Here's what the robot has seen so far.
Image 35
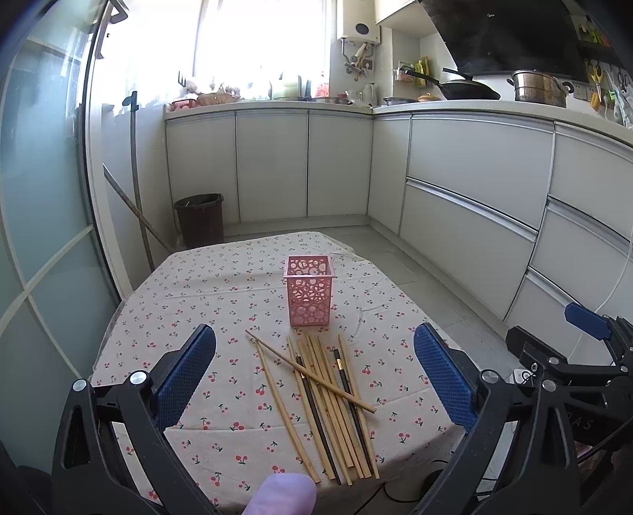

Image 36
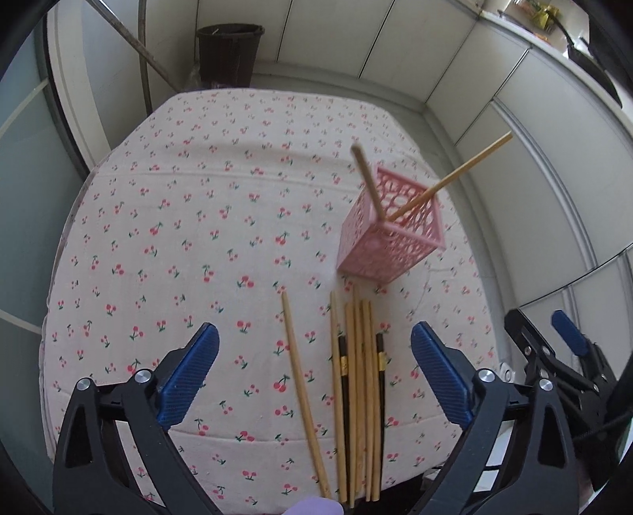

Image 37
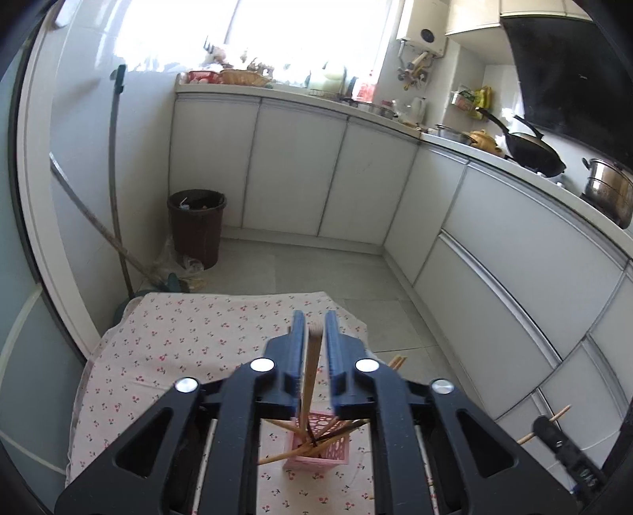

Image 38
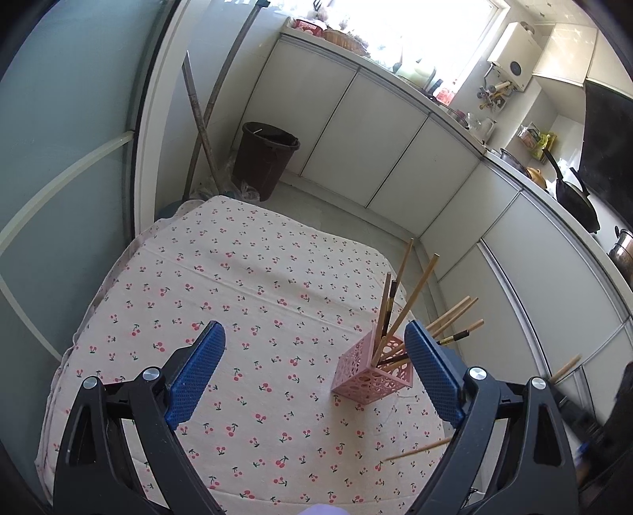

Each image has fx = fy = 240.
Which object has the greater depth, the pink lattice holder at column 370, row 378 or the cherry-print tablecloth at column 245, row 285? cherry-print tablecloth
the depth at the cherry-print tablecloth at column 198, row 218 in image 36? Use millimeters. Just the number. 260
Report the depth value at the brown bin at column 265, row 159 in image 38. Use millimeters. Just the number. 899
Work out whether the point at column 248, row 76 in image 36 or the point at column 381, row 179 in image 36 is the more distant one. point at column 248, row 76 in image 36
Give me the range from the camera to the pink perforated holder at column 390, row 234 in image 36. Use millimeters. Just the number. 199
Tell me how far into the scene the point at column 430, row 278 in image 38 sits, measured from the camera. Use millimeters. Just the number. 1242
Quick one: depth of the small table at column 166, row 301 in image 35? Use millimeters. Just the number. 448
